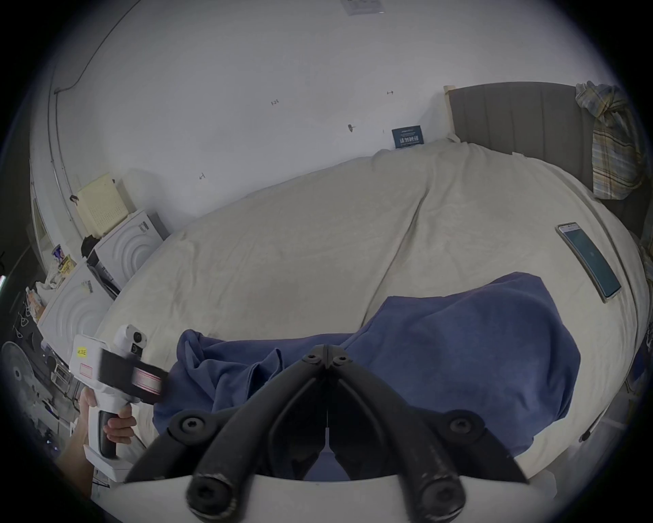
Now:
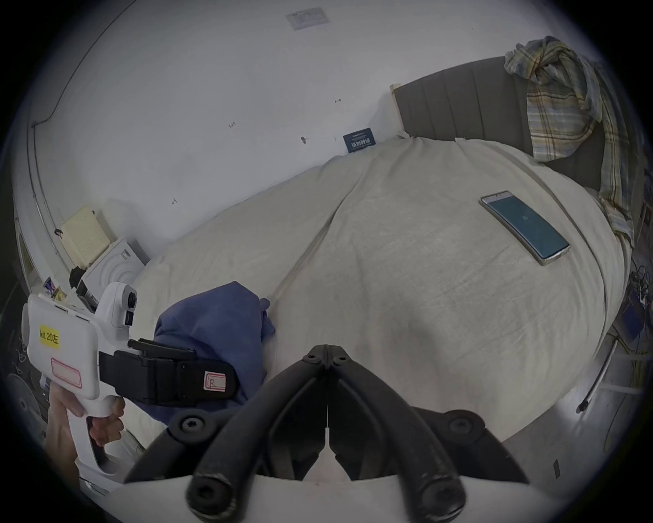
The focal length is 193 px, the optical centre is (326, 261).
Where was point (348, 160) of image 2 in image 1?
[400, 155]
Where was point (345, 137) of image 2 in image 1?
[394, 131]
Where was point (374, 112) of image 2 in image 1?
[425, 110]
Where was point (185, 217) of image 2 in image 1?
[213, 194]
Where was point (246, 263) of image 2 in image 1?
[305, 257]
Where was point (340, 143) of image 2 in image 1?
[388, 136]
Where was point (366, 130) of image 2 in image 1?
[416, 128]
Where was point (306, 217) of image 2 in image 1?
[377, 211]
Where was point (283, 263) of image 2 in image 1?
[362, 264]
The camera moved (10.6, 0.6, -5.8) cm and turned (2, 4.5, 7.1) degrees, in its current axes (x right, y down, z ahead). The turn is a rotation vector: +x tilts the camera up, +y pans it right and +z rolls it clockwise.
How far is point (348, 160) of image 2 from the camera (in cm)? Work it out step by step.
In image 1: (400, 155)
Lens distortion: too large to triangulate
Depth ~ 79.3 cm
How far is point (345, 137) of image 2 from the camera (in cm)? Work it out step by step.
In image 1: (394, 131)
Lens distortion: too large to triangulate
Depth ~ 98.6 cm
